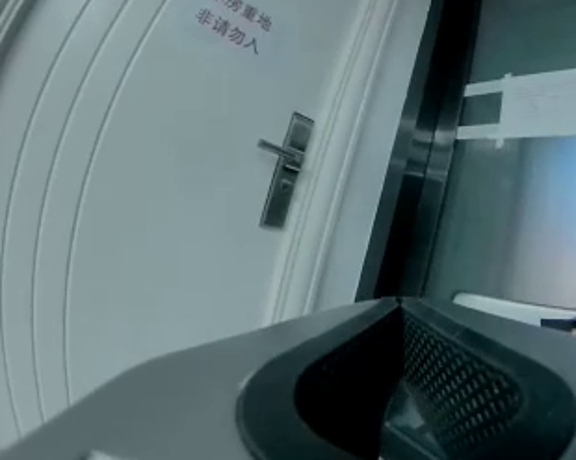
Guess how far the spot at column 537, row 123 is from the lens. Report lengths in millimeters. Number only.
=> 575
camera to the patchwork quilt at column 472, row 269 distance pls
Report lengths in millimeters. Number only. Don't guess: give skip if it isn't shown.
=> skip
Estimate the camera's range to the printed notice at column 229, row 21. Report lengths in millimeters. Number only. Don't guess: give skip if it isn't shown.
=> 640
